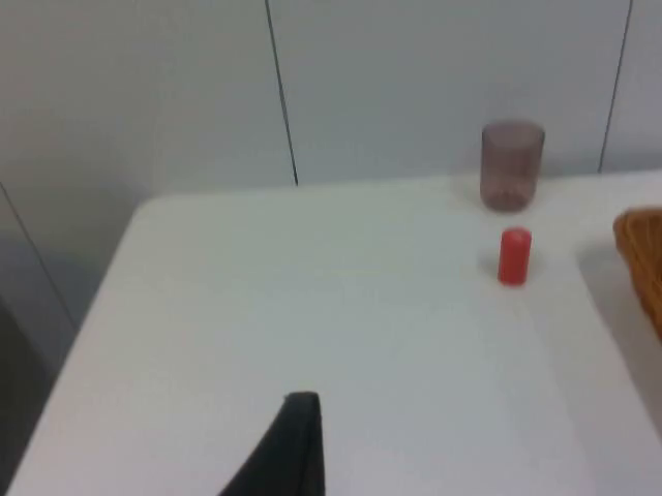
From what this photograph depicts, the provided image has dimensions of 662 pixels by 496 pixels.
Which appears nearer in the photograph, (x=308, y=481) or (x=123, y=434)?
(x=308, y=481)

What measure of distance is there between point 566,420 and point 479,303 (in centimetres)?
15.7

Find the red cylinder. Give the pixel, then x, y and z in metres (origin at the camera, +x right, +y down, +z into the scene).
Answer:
(514, 256), at (0.183, -0.003, 0.650)

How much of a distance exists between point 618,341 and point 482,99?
0.351 meters

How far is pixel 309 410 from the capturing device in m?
0.137

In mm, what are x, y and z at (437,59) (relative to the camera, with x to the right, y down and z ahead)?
(122, -240, 764)

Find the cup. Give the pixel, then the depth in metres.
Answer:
(512, 165), 0.739 metres

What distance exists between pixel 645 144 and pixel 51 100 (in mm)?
760

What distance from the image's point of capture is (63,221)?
35.64 inches

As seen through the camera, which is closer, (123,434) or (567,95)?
(123,434)

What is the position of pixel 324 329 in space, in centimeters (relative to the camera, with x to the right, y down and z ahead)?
(-1.1, 7.1, 64.3)

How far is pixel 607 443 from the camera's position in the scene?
51.1 centimetres

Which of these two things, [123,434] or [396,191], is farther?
[396,191]

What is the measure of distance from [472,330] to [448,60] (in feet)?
1.110

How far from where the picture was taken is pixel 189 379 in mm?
604

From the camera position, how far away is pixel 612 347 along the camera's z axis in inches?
23.31

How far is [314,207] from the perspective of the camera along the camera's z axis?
2.728ft

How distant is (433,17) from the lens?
731 mm

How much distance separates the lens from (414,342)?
618 mm
